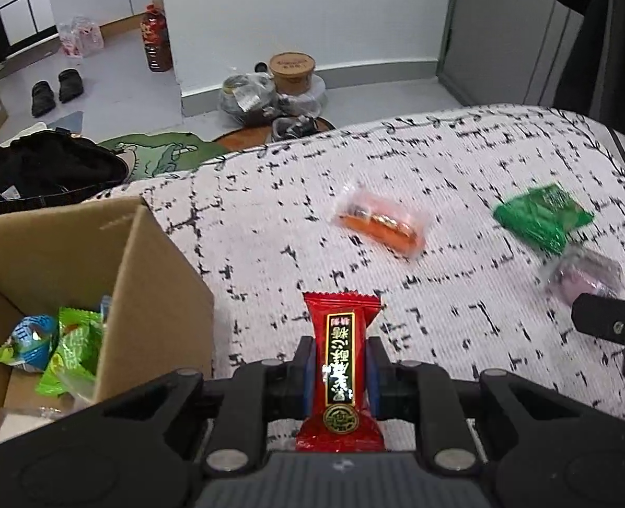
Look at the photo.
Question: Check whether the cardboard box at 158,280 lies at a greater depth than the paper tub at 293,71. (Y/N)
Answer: N

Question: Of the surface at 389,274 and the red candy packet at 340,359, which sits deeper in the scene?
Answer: The surface at 389,274

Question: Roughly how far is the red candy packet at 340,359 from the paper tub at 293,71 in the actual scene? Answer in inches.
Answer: ~40.9 inches

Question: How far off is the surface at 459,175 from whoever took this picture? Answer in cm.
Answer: ~27.2 centimeters

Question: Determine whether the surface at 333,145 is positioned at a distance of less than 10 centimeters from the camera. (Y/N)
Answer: N

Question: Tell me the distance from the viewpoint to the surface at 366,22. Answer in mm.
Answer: ~1097 millimeters

